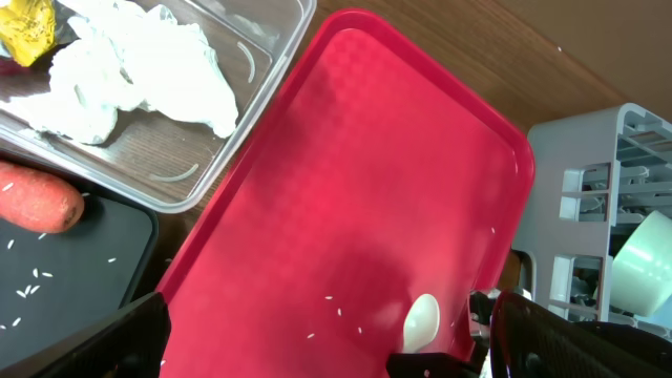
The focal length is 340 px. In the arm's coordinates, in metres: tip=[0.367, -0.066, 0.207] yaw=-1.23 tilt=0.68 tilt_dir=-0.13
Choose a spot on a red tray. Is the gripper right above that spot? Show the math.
Red tray: at (362, 213)
Going straight down, the gripper lands at: (249, 258)
Error right in the image ≈ 0.108 m
Error up in the image ≈ 0.043 m
Image right, in the arm's axes = (cos(yaw), sin(yaw)) = (cos(-1.23), sin(-1.23)) = (0.334, -0.942)
Image up, in the arm's axes = (-sin(yaw), cos(yaw)) = (0.942, 0.334)
Move = error right × image right + error up × image up = 0.108 × (0.334, -0.942) + 0.043 × (0.942, 0.334) = (0.077, -0.087) m
Target = tip + move = (0.367, -0.066) + (0.077, -0.087) = (0.444, -0.153) m
Length of the move = √(0.077² + (-0.087)²) = 0.116 m
Lined up (within 0.02 m)? 0.116 ≥ 0.02, so no
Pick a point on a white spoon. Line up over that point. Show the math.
White spoon: at (423, 318)
Going straight down, the gripper lands at: (249, 258)
Error right in the image ≈ 0.177 m
Error up in the image ≈ -0.062 m
Image right, in the arm's axes = (cos(yaw), sin(yaw)) = (cos(-1.23), sin(-1.23)) = (0.334, -0.942)
Image up, in the arm's axes = (-sin(yaw), cos(yaw)) = (0.942, 0.334)
Move = error right × image right + error up × image up = 0.177 × (0.334, -0.942) + (-0.062) × (0.942, 0.334) = (0.001, -0.187) m
Target = tip + move = (0.367, -0.066) + (0.001, -0.187) = (0.368, -0.253) m
Length of the move = √(0.001² + (-0.187)²) = 0.187 m
Lined up already (within 0.02 m)? 0.187 ≥ 0.02, so no
